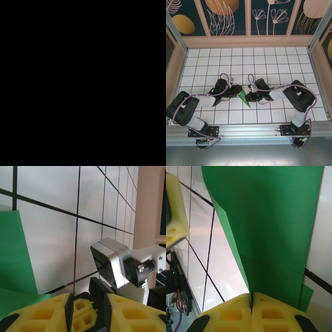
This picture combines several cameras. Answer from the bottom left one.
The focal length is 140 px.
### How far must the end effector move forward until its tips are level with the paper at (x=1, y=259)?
25 mm

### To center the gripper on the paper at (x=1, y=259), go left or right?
left

